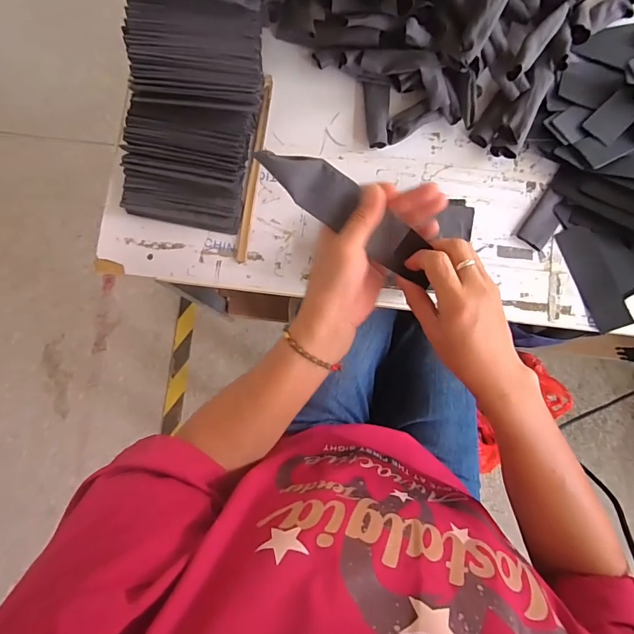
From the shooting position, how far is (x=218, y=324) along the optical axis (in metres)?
1.30

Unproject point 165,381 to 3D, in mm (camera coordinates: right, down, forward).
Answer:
(-486, 206, 1288)

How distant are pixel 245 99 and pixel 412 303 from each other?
13.16 inches

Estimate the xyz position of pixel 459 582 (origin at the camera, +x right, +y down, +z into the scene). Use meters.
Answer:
(0.097, 0.180, 0.273)

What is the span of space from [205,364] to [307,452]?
3.139ft

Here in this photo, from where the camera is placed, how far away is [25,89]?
159.6 centimetres

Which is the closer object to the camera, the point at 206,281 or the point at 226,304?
the point at 206,281

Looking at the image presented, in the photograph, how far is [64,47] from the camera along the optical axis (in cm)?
168.6

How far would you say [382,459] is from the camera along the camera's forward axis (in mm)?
411

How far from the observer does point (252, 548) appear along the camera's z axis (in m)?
0.27

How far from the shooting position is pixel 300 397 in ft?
1.25

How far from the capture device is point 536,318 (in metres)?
0.55

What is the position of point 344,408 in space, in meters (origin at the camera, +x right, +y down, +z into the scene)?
(0.040, 0.133, 0.581)

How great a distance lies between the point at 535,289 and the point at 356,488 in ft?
1.29

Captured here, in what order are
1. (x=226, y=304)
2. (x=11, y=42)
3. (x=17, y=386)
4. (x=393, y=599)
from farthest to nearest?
(x=11, y=42), (x=17, y=386), (x=226, y=304), (x=393, y=599)

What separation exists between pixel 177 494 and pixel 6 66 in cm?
204.4

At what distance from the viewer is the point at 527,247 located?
1.836ft

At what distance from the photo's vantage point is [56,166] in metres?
1.35

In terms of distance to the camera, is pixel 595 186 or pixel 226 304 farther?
pixel 226 304

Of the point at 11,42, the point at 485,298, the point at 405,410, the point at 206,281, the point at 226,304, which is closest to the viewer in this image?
the point at 485,298

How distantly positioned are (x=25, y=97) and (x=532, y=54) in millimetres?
1870

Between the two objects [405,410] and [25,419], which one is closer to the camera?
[405,410]

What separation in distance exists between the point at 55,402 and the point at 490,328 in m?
1.38
